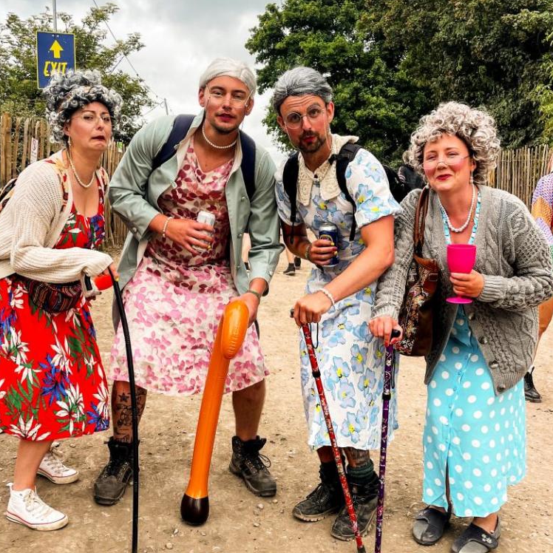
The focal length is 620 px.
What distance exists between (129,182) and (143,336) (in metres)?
0.77

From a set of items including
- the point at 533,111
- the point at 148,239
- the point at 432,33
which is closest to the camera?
the point at 148,239

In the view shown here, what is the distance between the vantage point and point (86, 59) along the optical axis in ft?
59.9

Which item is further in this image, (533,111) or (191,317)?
(533,111)

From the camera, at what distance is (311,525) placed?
2.96 metres

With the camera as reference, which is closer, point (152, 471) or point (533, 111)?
point (152, 471)

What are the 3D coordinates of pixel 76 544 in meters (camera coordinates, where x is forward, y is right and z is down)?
(2.67, -0.89, 1.19)

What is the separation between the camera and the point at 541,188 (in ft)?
16.0

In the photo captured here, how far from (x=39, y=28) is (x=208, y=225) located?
17.5m

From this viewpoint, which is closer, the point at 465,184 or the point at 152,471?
the point at 465,184

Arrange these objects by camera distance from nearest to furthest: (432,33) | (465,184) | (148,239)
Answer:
(465,184) → (148,239) → (432,33)

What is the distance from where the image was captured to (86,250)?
8.77 feet

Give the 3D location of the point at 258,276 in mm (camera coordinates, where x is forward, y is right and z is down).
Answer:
(3110, -92, 3)

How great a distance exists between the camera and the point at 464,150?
266 centimetres

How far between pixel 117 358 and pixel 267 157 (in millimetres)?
1279

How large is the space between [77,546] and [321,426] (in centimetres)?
121

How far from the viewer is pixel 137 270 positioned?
3162 mm

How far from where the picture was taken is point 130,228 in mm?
3103

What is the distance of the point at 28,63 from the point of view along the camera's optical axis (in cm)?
1729

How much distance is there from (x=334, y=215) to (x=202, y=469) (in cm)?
135

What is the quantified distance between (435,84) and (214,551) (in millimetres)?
20441

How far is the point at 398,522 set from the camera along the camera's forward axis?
3007 mm

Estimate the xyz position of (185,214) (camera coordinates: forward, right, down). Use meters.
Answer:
(3.14, -0.46, -0.31)
